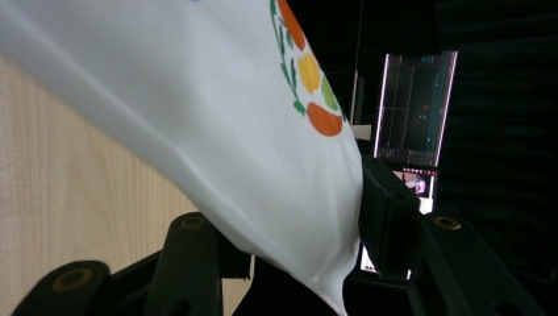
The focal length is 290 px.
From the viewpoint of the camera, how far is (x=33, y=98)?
158mm

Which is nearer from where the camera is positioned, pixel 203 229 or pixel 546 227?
pixel 203 229

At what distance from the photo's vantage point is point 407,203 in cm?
7.2

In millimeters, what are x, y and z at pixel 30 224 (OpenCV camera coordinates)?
(-143, 38, 163)

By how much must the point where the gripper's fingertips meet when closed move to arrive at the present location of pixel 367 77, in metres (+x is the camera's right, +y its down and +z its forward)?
(0.598, -0.555, 1.830)

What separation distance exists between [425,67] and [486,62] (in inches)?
19.85

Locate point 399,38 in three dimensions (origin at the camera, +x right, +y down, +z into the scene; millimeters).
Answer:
(699, -688, 1646)

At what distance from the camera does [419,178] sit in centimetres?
185.0

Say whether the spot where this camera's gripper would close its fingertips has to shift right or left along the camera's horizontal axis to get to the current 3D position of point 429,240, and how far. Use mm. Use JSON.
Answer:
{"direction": "right", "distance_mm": 26}

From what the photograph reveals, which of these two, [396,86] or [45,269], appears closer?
[45,269]

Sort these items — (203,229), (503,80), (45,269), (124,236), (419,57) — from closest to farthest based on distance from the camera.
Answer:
(203,229) < (45,269) < (124,236) < (419,57) < (503,80)

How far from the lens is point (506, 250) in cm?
200.8

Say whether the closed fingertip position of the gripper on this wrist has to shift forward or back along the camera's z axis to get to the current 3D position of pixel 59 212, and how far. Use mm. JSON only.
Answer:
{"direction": "forward", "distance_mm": 66}

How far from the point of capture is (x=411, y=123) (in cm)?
178.6

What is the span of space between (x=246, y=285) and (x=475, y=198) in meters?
2.094

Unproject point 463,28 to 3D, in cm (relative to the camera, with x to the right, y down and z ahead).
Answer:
(119.3, -83.3, 182.6)

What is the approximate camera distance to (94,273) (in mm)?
56

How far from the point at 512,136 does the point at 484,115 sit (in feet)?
0.720

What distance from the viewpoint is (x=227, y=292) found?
0.452 metres

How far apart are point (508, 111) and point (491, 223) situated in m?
0.789

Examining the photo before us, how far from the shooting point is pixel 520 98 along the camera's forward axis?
1.821 metres

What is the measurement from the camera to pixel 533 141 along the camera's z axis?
1847 mm

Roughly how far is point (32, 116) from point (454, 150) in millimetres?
2321

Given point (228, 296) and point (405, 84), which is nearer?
point (228, 296)

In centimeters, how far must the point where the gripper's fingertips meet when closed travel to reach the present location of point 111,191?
17.1

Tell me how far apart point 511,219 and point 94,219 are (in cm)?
251.0

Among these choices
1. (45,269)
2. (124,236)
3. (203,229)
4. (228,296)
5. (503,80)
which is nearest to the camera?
(203,229)
